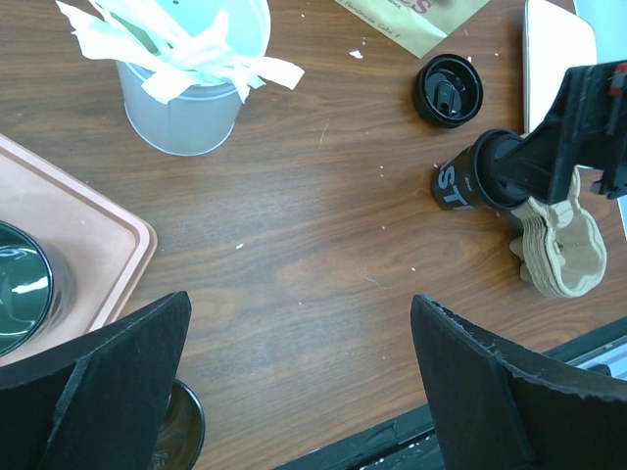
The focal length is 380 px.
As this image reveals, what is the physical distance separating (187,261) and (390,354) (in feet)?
0.82

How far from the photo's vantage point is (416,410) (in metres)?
0.46

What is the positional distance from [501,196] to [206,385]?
0.36 meters

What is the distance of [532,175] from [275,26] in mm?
318

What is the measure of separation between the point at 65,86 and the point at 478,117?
0.50m

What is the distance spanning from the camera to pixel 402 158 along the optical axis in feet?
1.57

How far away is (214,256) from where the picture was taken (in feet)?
1.25

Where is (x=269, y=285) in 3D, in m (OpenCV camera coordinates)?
(-0.052, 0.049, 0.400)

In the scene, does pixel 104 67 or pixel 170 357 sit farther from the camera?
pixel 104 67

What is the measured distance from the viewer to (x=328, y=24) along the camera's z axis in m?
0.46

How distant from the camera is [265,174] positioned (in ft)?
1.35

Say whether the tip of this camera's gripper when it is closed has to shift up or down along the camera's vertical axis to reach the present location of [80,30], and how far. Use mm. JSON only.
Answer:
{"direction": "up", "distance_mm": 117}

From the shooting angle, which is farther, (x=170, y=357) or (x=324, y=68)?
(x=324, y=68)

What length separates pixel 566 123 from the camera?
0.888ft

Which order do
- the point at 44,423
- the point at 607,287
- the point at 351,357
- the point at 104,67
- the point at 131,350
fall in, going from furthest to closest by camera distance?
the point at 607,287
the point at 351,357
the point at 104,67
the point at 131,350
the point at 44,423

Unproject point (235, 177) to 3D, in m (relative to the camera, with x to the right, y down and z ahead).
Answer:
(-0.088, -0.063, 0.398)

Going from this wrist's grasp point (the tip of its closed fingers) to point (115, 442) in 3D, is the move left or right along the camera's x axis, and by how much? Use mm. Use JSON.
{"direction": "left", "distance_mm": 43}

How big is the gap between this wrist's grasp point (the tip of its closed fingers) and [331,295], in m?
0.28

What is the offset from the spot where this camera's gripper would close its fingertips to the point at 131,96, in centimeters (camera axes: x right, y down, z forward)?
(-14.0, -13.6, 14.9)

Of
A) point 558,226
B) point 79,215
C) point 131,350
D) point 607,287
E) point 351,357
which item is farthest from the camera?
point 607,287

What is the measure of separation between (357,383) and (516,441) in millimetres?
376

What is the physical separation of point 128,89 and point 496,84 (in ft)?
1.64

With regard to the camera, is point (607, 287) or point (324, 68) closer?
point (324, 68)

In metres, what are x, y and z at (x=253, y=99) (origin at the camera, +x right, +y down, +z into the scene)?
(-0.072, -0.151, 0.414)

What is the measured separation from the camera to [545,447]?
6.3 centimetres

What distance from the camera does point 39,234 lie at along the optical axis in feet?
1.03

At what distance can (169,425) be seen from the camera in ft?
0.98
